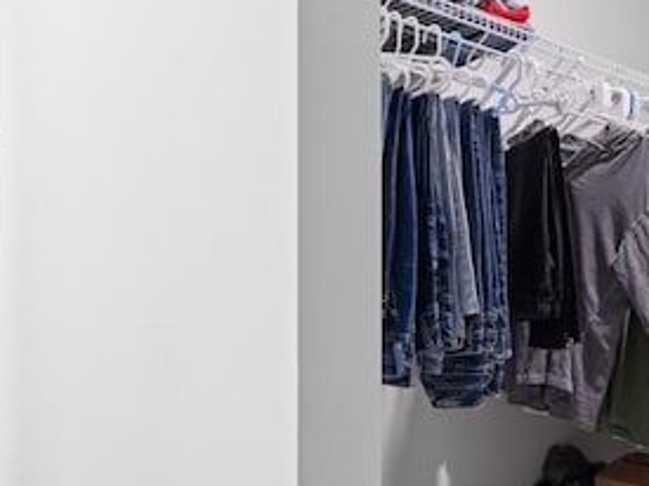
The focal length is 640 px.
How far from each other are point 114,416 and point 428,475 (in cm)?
127

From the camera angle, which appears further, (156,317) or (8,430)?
(8,430)

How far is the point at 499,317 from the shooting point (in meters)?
1.32

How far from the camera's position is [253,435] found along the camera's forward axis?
654 millimetres

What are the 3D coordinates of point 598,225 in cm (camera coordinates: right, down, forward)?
(64, -4, 168)

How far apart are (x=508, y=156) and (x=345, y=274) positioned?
107cm

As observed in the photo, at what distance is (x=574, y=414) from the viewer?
1662mm

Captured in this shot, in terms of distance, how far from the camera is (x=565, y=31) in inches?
99.5

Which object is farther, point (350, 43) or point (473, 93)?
point (473, 93)

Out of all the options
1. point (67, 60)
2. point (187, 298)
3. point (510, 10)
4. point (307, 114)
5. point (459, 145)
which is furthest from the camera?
point (510, 10)

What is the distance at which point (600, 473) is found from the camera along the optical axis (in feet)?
7.23

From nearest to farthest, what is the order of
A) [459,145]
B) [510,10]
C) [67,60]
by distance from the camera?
[67,60] < [459,145] < [510,10]

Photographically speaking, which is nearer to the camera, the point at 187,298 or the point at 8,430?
the point at 187,298

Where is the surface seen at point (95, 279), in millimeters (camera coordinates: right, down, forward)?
(-372, 59, 989)

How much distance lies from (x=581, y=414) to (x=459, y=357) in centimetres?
53

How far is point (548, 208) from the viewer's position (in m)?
1.53

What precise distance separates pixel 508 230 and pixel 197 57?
38.6 inches

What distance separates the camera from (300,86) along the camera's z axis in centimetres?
62

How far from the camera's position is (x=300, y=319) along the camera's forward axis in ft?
2.00

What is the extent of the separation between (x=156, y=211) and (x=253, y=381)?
0.29 m

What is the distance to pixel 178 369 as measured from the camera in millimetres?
774

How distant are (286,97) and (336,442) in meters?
0.34

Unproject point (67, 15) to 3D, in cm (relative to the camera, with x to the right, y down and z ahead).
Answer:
(-46, -40, 111)
